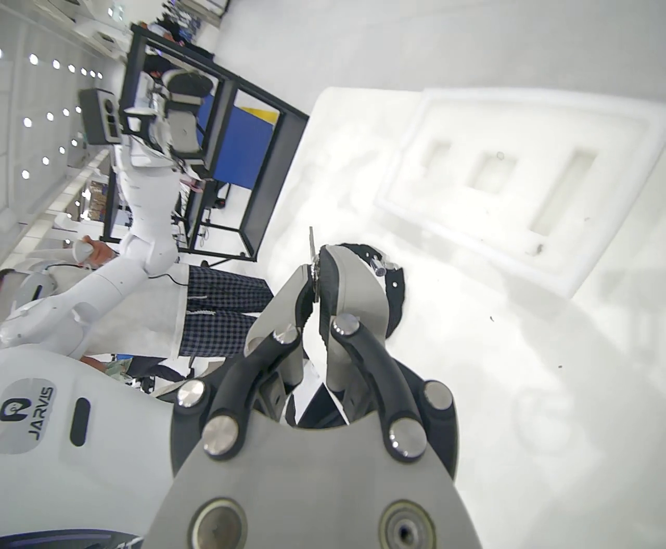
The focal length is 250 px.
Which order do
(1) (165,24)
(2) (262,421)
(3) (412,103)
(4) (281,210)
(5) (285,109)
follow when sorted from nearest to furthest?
1. (2) (262,421)
2. (3) (412,103)
3. (4) (281,210)
4. (5) (285,109)
5. (1) (165,24)

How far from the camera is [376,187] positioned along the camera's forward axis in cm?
50.2

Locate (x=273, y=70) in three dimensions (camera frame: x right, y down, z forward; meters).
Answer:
(-0.538, -1.977, 2.483)

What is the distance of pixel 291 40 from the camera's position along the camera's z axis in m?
2.27

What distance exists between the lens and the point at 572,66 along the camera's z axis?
0.70 m

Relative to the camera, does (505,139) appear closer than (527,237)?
No

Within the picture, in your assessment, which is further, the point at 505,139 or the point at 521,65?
the point at 521,65

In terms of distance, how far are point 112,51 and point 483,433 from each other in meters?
7.57

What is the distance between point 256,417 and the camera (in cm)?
6.2

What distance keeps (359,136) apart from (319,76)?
1699mm

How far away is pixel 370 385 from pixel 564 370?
322 millimetres

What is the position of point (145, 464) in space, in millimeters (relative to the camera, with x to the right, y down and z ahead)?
(-268, 301, 342)

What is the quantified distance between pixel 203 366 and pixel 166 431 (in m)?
1.17

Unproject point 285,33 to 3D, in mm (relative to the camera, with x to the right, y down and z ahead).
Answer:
(-400, -2320, 2392)

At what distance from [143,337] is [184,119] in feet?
2.50

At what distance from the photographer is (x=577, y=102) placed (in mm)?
238

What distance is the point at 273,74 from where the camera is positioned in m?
2.47

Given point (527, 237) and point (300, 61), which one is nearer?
point (527, 237)

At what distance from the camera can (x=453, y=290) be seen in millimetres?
362

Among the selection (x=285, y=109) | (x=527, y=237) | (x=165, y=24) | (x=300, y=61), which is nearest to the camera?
(x=527, y=237)

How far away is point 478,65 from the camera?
3.105ft

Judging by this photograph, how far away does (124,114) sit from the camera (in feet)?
1.17

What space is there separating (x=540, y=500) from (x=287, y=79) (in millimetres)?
2832
